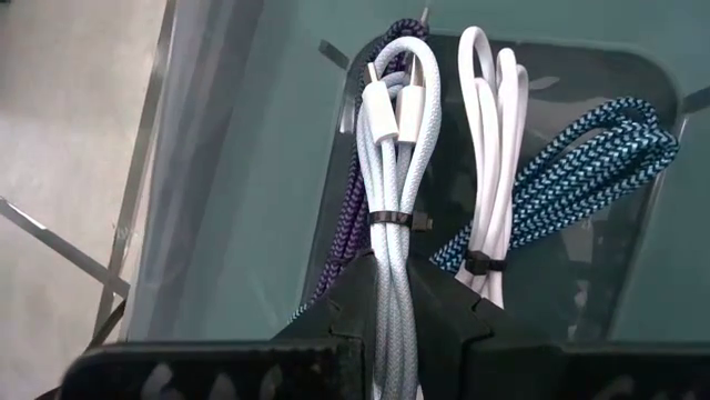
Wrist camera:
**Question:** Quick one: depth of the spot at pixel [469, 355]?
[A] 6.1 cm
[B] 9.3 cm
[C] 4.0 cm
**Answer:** [A]

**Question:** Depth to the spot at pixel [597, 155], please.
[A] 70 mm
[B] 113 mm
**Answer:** [B]

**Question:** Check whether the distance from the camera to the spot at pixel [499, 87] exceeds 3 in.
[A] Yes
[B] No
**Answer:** [A]

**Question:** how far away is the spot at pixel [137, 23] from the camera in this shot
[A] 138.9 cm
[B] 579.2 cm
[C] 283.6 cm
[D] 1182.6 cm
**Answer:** [A]

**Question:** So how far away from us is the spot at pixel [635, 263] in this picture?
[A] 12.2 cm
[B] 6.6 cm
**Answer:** [A]

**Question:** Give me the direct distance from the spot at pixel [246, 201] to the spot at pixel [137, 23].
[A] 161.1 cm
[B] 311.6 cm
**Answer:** [A]

